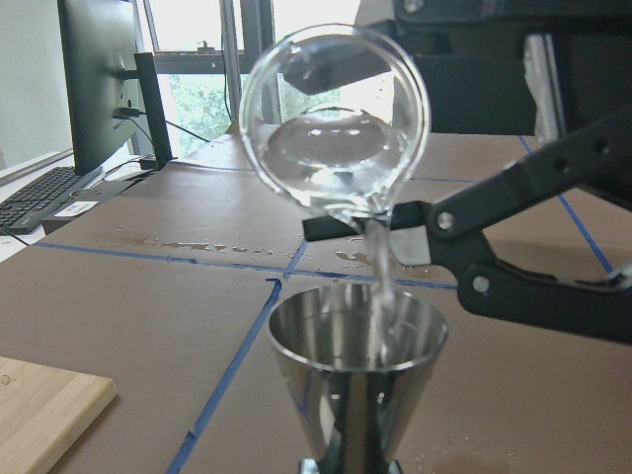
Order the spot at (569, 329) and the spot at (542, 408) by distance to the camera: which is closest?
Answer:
The spot at (569, 329).
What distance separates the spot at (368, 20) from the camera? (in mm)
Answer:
203mm.
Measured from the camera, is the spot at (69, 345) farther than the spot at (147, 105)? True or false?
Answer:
False.
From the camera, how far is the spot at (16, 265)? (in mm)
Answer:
625mm.
